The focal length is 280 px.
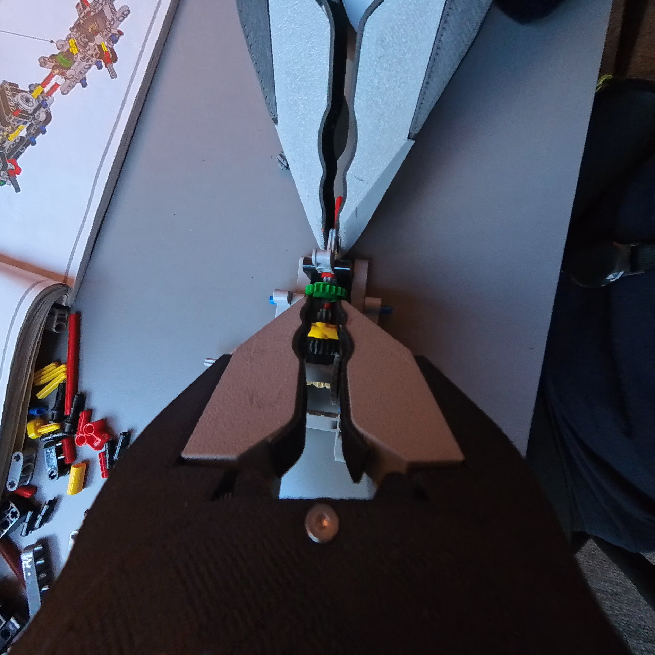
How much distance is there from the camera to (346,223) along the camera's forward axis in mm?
137

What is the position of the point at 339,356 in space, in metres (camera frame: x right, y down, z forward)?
(0.006, 0.015, 0.143)

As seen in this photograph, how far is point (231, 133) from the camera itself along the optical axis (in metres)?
0.182

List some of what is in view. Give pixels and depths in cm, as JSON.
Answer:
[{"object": "small brick assembly", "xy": [360, 283], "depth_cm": 15.8}, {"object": "green gear", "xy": [325, 290], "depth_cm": 13.9}, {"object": "book", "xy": [46, 139], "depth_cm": 18.5}, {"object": "grey table", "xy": [194, 247], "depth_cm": 17.9}]

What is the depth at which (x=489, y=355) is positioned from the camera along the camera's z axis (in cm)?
16.2

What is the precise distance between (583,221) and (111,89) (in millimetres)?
357

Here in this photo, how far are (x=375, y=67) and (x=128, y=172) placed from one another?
0.567 ft

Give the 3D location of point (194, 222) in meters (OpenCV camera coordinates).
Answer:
(-0.086, -0.067, 0.180)

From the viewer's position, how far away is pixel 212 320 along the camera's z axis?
0.175 m

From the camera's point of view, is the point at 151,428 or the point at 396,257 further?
the point at 396,257

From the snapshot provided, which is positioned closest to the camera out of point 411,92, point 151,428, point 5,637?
point 151,428

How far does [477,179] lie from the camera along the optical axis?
0.551 ft

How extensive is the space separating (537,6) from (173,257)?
0.263 m

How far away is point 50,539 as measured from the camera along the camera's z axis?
17.4 centimetres

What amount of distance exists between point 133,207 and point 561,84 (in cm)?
27.6

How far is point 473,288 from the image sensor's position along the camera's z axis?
0.165 metres

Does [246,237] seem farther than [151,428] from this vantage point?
Yes

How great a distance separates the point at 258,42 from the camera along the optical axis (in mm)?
109
